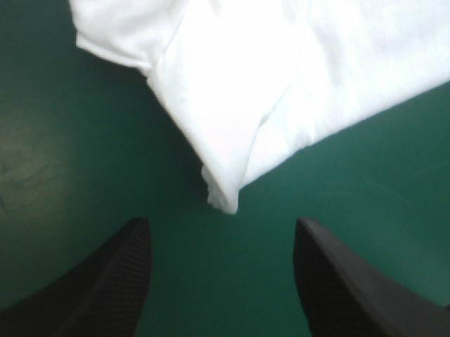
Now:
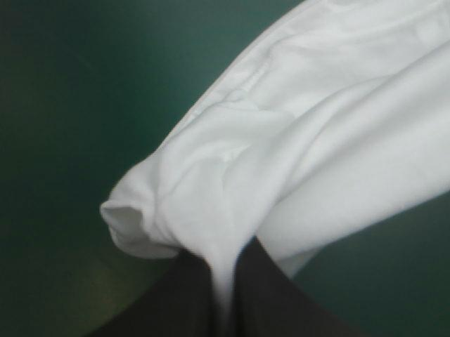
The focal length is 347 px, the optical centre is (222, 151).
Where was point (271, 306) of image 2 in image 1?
on the gripper
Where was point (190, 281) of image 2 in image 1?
on the gripper
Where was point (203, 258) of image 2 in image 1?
on the gripper
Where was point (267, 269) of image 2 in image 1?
on the gripper
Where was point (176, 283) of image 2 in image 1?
on the gripper
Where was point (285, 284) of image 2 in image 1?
on the gripper
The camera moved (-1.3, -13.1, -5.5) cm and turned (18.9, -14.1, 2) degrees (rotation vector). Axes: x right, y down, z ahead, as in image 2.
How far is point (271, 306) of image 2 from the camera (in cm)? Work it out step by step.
Same point in image 1: it moves with the camera, so can't triangulate
Estimated depth ~ 6.8 cm
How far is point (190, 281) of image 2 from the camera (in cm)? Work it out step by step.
Same point in image 1: it moves with the camera, so can't triangulate
Estimated depth ~ 7.8 cm
